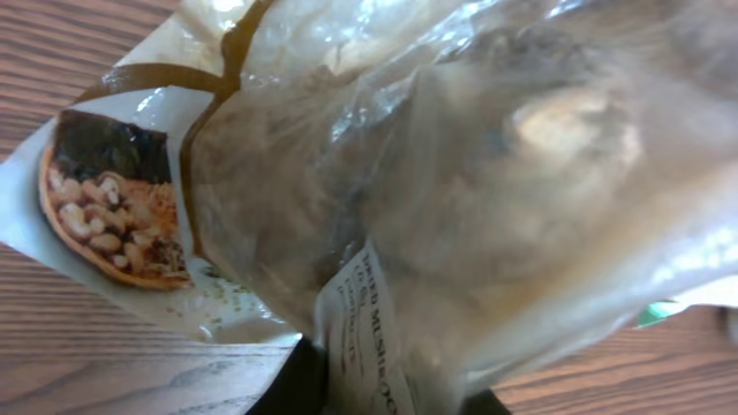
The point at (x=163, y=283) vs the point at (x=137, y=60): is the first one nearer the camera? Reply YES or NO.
NO.

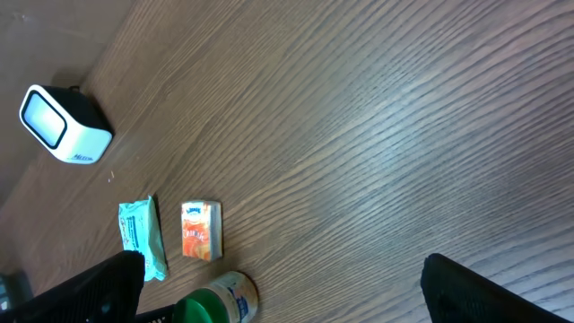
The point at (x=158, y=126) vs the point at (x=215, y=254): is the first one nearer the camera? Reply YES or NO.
NO.

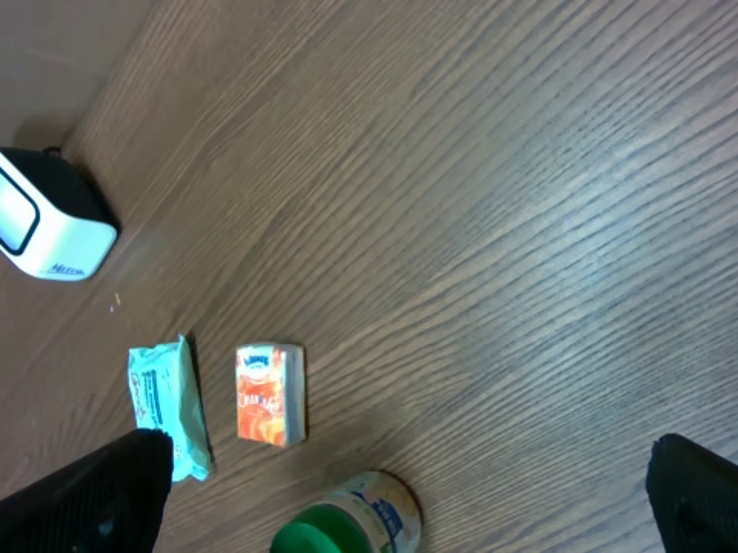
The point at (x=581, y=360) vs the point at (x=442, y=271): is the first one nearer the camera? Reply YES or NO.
YES.

